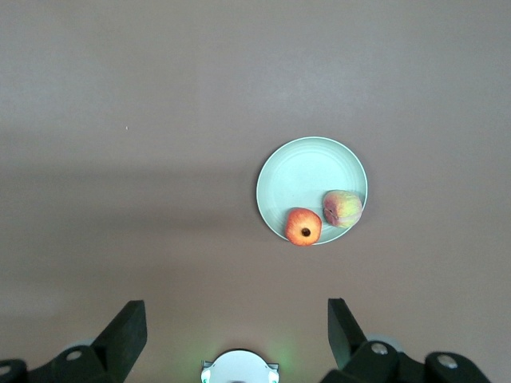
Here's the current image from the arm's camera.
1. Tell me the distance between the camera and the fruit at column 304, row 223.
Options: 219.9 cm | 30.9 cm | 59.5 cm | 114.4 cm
59.5 cm
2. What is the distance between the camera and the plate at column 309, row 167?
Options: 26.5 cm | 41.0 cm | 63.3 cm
63.3 cm
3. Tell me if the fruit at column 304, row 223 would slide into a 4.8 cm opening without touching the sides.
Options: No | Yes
No
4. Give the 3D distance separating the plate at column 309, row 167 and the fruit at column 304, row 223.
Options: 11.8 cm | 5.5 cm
11.8 cm
